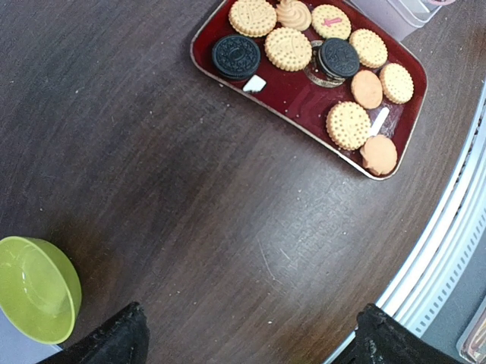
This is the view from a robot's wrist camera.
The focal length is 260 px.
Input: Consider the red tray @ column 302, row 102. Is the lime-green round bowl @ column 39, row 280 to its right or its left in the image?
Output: Left
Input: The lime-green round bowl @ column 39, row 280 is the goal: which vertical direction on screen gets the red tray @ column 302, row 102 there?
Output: Down
